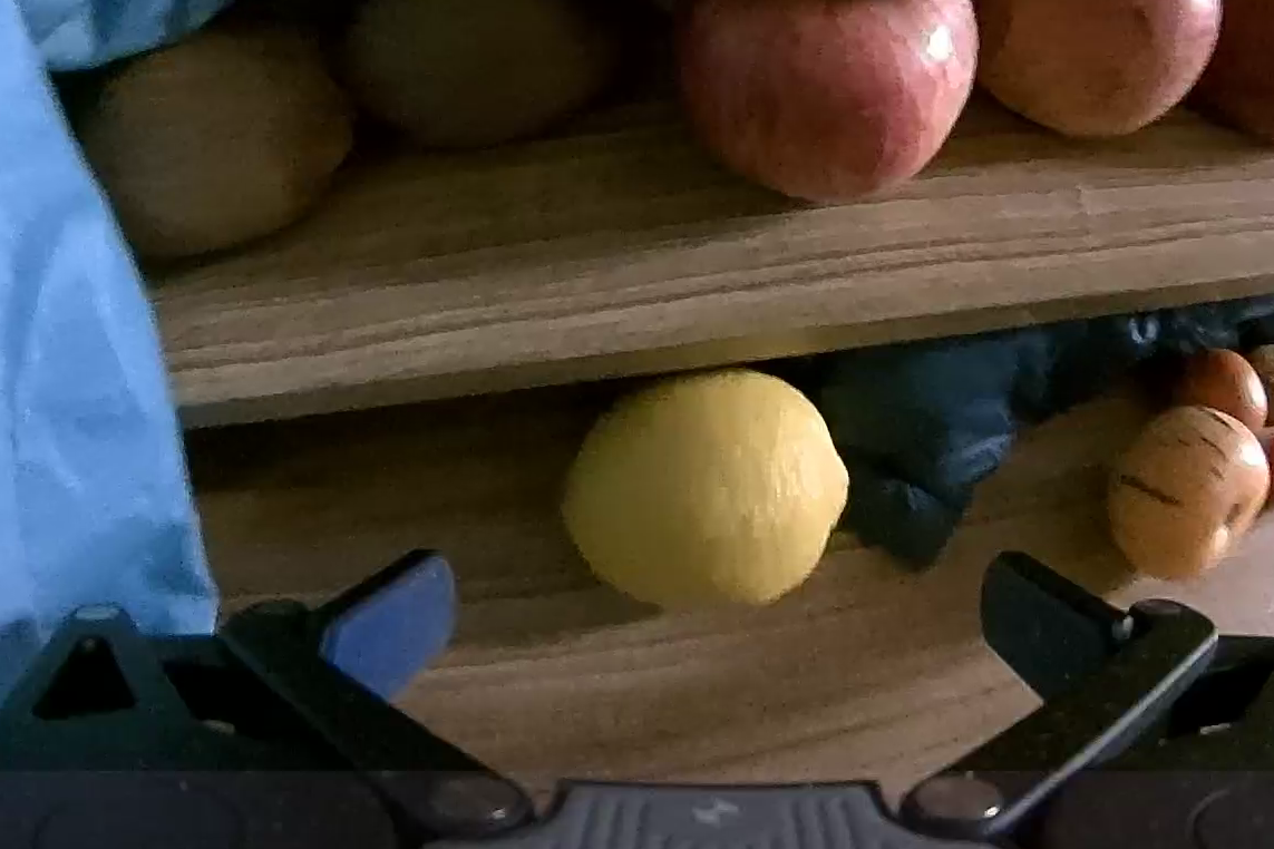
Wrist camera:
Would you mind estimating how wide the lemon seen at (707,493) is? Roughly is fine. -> I'd put it at 0.06 m.
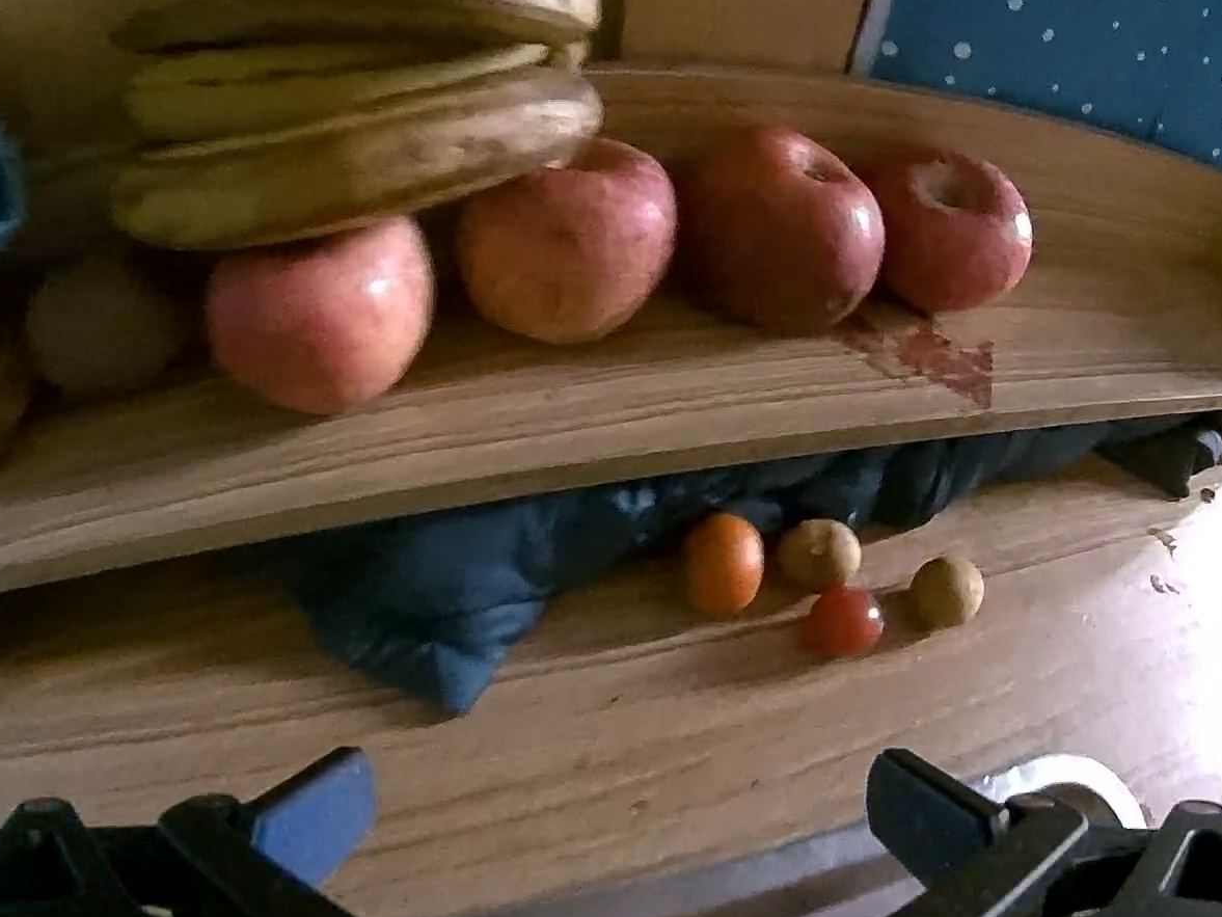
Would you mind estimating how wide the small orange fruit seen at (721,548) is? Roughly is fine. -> I'd put it at 0.03 m.
